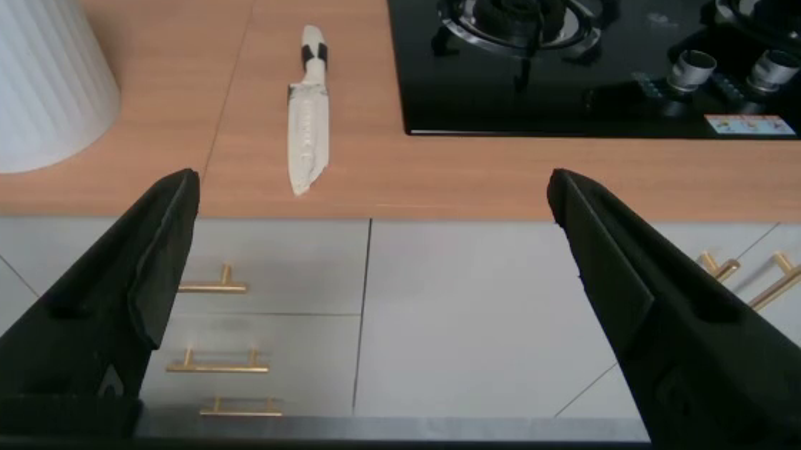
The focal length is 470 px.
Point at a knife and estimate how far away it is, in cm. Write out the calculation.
Location: (310, 116)
Endpoints: (289, 110), (329, 110)
Apparent size = 329 - 289 = 40 px
True size ≈ 4.3 cm
Depth = focal length * true size / apparent size = 470 * 4.3 / 40 = 50.5 cm
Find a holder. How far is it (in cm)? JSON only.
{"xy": [3, 52], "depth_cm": 35.9}
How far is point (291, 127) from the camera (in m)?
0.48
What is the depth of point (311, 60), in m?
0.55
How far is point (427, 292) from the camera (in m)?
0.60
